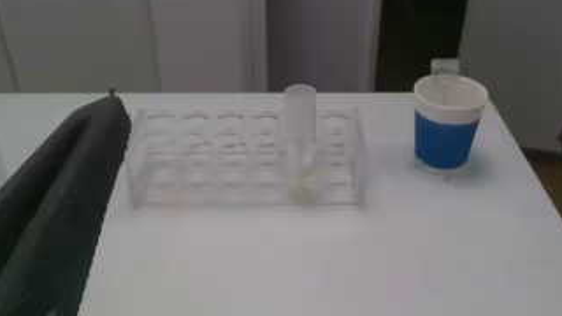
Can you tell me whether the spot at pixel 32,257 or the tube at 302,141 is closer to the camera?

The spot at pixel 32,257.

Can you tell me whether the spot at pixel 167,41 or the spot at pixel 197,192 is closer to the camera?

The spot at pixel 197,192.

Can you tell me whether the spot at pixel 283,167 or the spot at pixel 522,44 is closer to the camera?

The spot at pixel 283,167.

